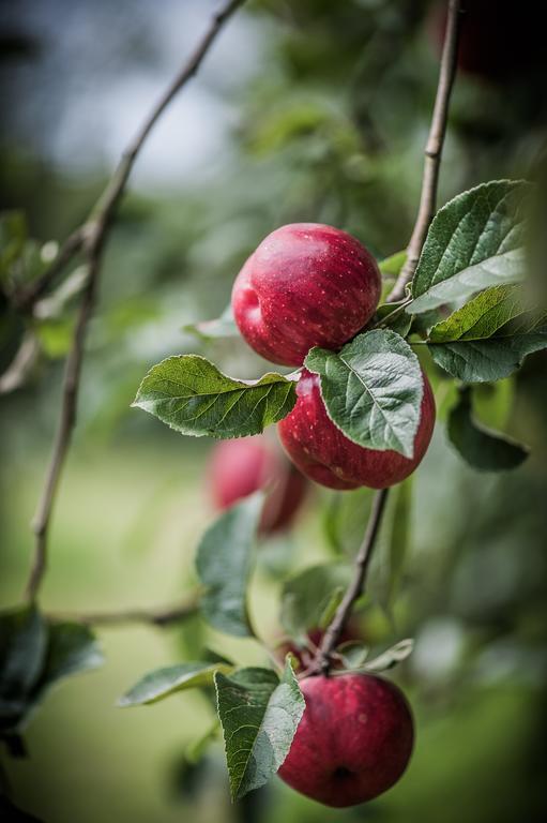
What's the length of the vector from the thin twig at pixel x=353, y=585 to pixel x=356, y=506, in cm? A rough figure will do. 18 cm
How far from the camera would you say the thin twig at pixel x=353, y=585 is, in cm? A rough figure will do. 57 cm
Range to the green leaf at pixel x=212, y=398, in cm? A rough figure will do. 52 cm
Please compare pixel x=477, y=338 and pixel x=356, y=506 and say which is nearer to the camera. pixel x=477, y=338
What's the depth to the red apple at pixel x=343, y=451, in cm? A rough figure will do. 52 cm
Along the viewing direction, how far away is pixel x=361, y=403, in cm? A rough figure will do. 49 cm
